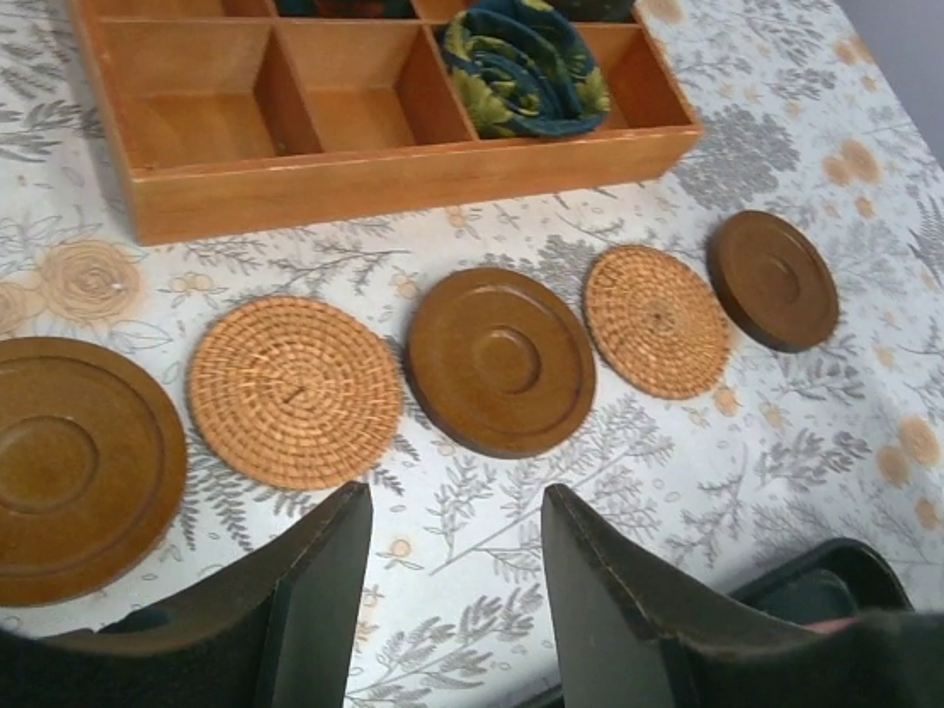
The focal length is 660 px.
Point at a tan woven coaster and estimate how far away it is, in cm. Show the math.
Location: (293, 388)
Opposite edges: (192, 359), (396, 427)
Apparent span = sqrt((396 - 192)^2 + (427 - 359)^2) = 215 px
Real span ≈ 9.8 cm
Distance from the camera = focal length * real span / apparent span = 660 * 9.8 / 215 = 30.1 cm
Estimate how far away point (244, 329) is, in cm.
31.2
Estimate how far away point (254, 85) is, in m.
0.360
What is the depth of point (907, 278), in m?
0.541
